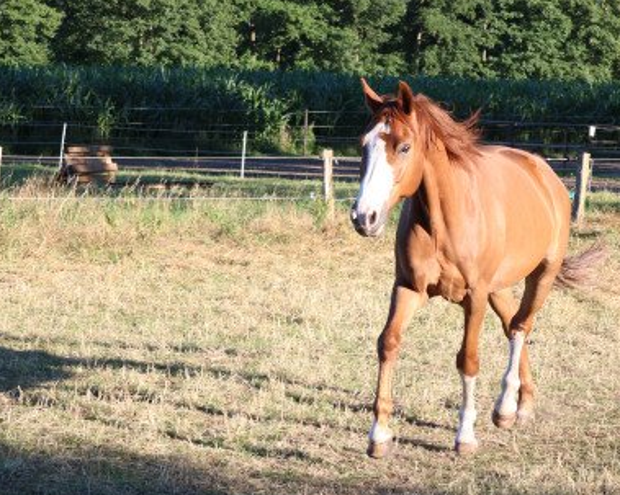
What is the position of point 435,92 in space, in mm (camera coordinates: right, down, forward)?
(5387, -6648, 50173)

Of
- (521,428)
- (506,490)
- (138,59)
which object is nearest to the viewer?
(506,490)

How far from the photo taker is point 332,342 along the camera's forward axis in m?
11.1

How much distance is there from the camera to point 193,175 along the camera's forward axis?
30370 mm

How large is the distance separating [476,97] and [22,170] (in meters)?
23.5

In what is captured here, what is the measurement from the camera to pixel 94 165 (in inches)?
1072

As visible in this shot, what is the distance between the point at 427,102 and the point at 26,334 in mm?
5431

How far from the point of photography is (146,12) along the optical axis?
59.1 meters

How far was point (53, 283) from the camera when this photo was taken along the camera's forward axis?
1420 cm

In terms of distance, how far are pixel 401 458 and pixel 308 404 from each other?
1462 mm

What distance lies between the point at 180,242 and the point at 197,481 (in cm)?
1071

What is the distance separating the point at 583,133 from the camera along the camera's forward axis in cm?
4427

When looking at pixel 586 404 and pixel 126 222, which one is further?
pixel 126 222

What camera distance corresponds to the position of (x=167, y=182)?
28781 millimetres

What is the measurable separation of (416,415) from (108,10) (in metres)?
54.2

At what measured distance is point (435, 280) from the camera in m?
7.18

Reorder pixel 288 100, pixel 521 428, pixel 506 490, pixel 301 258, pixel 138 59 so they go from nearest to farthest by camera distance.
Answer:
1. pixel 506 490
2. pixel 521 428
3. pixel 301 258
4. pixel 288 100
5. pixel 138 59

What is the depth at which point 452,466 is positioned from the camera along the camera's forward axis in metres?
7.00

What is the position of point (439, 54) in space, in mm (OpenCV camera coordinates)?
(7307, -10918, 66297)

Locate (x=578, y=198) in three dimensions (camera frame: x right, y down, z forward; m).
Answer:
(4.65, -0.85, 20.25)

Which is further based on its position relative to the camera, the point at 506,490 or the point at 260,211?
the point at 260,211

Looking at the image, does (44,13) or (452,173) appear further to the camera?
(44,13)

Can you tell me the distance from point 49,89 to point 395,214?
27056mm
